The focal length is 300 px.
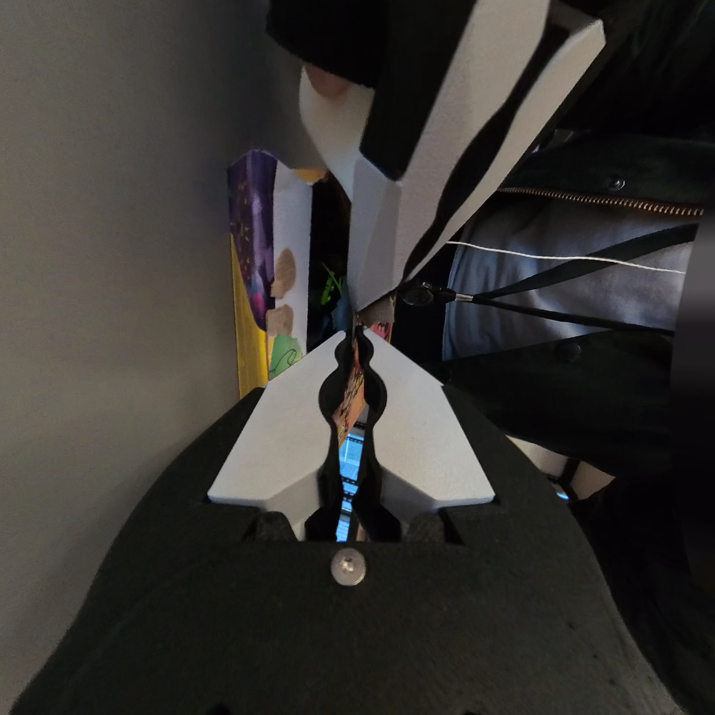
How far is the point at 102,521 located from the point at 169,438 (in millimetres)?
30

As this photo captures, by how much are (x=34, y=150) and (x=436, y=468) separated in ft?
0.365

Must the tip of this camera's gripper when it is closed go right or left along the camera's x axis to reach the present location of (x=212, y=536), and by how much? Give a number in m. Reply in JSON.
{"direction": "left", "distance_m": 0.028}

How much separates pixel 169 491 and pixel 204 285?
77 millimetres

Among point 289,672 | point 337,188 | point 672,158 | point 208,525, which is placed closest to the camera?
point 289,672

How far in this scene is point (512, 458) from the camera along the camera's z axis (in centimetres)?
7.2

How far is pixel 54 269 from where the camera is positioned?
0.070 m

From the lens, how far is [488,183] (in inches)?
3.84

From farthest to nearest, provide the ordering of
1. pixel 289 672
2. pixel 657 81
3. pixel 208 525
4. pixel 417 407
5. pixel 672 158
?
pixel 672 158 > pixel 657 81 > pixel 417 407 > pixel 208 525 > pixel 289 672

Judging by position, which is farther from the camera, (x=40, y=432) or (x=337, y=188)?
(x=337, y=188)

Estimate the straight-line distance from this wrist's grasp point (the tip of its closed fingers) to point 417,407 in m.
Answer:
0.074

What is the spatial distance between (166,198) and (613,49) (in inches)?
5.41

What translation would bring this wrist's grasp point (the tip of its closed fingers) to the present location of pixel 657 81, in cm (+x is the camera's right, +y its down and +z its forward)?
(27.1, -23.5, 11.8)

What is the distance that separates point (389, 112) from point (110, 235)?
0.253ft

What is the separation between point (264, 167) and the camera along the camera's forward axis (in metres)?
0.098

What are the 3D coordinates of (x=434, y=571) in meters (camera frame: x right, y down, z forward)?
(0.013, 0.035, 0.049)

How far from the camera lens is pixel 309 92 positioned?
93 millimetres

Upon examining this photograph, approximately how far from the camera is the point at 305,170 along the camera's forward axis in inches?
4.80

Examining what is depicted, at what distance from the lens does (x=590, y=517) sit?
0.321 m

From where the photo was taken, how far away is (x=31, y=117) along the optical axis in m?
0.062

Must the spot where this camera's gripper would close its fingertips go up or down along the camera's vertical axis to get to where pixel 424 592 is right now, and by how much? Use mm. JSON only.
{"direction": "down", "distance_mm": 51}

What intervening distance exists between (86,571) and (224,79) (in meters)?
0.167

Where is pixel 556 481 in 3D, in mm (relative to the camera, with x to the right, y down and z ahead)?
(1210, 756, 1826)

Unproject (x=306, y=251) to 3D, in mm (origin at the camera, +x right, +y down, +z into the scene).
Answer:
(-21, -44, 123)

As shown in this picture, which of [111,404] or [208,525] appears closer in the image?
[208,525]

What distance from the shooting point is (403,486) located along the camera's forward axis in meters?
0.067

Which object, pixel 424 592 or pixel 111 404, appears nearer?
pixel 424 592
